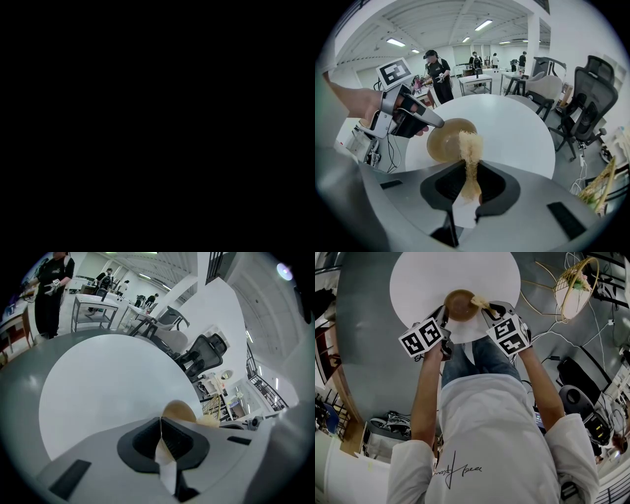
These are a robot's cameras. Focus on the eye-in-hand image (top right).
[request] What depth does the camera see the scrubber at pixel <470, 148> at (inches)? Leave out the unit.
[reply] 3.9
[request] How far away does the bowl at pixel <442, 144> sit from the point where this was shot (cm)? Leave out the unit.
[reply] 18.8
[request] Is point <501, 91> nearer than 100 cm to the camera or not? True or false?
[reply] False
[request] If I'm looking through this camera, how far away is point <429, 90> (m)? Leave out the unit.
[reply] 1.411
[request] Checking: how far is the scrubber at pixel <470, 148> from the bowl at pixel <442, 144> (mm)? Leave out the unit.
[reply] 121
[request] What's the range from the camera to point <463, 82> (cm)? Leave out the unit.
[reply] 135.9
